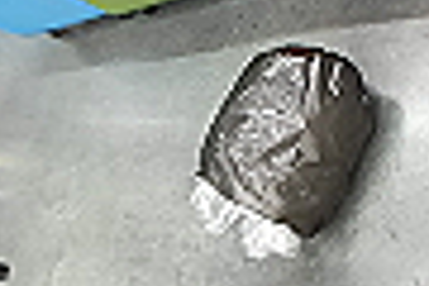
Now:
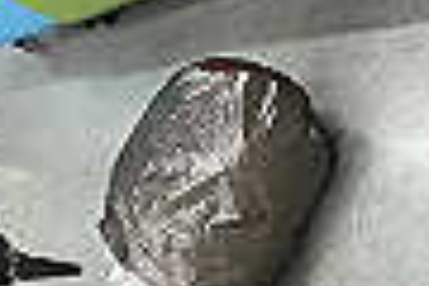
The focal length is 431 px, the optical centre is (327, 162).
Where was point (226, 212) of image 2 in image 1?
[308, 156]
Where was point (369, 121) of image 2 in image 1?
[400, 89]
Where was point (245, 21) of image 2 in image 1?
[286, 12]
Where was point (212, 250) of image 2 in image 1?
[298, 184]
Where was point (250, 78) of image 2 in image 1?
[321, 60]
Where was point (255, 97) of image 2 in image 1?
[325, 74]
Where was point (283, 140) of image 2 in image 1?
[346, 105]
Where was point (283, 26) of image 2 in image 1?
[321, 16]
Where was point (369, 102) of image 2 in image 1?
[399, 75]
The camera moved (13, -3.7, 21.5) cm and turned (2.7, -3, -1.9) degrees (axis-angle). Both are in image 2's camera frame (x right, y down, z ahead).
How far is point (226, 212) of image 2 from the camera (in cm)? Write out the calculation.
Same point in image 1: (308, 156)
Lens distortion: small
Without the rotation = (308, 156) rotated by (-2.7, 3, 1.9) degrees = (330, 176)
Shift in x = 330 - 226 = 104 px
Pixels from centre = 330 - 327 = 3 px
Depth = (focal length * move right - pixels from centre * move ahead) / shift = (431 * 13 - 3 * 21.5) / 104 = (5603 - 64.5) / 104 = 5538.5 / 104 = 53.3 cm
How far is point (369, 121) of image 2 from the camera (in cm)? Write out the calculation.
Same point in image 1: (400, 89)
Lens distortion: small
Without the rotation = (400, 89) rotated by (-2.7, 3, 1.9) degrees = (425, 112)
Shift in x = 425 - 369 = 56 px
Pixels from centre = 425 - 327 = 98 px
Depth = (focal length * move right - pixels from centre * move ahead) / shift = (431 * 13 - 98 * 21.5) / 56 = (5603 - 2107) / 56 = 3496 / 56 = 62.4 cm
